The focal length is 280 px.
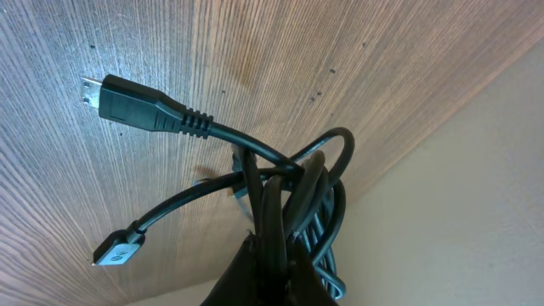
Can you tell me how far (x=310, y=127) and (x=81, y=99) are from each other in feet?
0.699

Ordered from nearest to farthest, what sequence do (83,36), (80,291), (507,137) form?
(83,36), (507,137), (80,291)

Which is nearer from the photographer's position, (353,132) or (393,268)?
(353,132)

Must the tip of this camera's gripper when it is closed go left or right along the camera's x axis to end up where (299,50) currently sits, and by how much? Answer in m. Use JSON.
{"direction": "right", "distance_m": 0.022}

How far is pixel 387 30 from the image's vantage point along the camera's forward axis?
0.226 m

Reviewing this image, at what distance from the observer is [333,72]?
24.8 cm

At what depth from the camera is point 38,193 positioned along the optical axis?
0.252 meters

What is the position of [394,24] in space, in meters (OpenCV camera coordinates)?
(0.099, -0.105, 0.222)

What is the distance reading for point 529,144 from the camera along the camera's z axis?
334 millimetres

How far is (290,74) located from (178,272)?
60.3cm

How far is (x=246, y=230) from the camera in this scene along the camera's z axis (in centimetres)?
55.6

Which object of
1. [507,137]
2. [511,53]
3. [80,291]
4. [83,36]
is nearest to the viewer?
[83,36]

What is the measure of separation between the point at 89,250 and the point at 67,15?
36.0 centimetres

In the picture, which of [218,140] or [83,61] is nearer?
[83,61]

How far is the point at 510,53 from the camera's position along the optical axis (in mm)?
320

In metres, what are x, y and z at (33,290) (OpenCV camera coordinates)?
(-0.393, 0.224, 0.449)

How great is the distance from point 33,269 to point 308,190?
1.549 ft

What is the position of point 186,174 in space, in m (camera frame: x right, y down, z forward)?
(-0.096, 0.023, 0.309)

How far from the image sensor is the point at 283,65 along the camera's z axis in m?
0.220

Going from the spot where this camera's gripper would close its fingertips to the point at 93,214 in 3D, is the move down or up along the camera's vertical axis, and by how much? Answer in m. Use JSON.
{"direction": "down", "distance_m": 0.036}

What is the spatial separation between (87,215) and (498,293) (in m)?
0.548

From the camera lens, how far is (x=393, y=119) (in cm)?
36.0

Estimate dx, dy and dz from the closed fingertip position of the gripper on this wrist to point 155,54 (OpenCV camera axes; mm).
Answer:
(-75, -98, 81)

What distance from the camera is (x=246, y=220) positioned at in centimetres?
50.2

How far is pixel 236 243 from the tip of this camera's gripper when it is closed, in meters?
0.548

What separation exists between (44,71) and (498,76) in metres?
0.472
